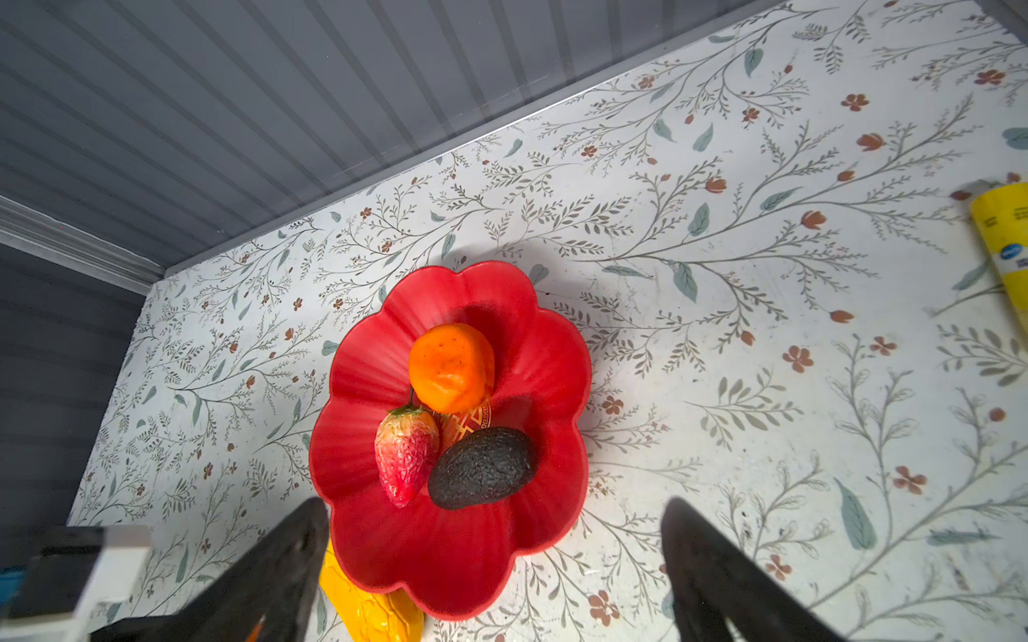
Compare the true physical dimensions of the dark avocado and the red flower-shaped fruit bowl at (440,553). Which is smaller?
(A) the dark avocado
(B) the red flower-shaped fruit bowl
A
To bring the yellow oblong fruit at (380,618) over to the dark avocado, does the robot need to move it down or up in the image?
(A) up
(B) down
A
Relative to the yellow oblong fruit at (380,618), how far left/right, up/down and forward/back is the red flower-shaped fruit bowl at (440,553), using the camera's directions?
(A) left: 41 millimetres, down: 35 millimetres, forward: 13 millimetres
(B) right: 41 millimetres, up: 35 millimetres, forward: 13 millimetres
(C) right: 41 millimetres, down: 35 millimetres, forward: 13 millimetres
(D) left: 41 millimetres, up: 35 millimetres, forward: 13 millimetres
B
